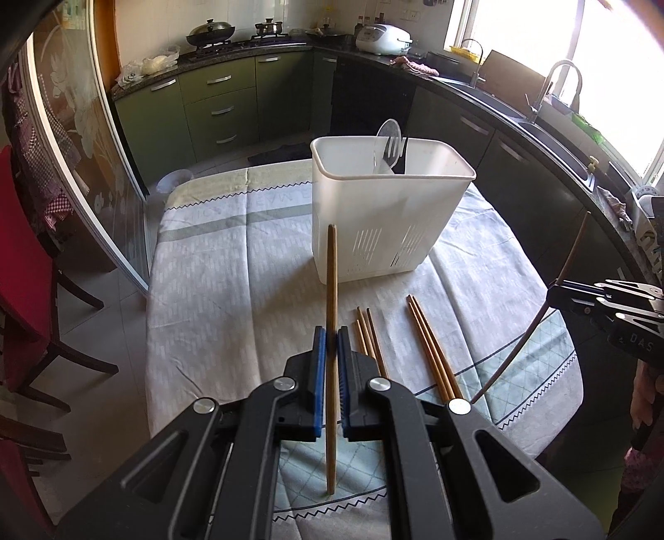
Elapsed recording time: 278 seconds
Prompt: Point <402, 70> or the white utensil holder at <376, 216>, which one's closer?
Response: white utensil holder at <376, 216>

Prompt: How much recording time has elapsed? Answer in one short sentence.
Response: The elapsed recording time is 278 seconds.

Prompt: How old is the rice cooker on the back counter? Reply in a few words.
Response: Can't tell from the photo

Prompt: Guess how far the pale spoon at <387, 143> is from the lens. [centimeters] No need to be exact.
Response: 22

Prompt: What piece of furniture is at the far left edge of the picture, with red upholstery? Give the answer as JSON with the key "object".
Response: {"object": "chair"}

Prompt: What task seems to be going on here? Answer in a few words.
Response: Picking up chopsticks with grippers

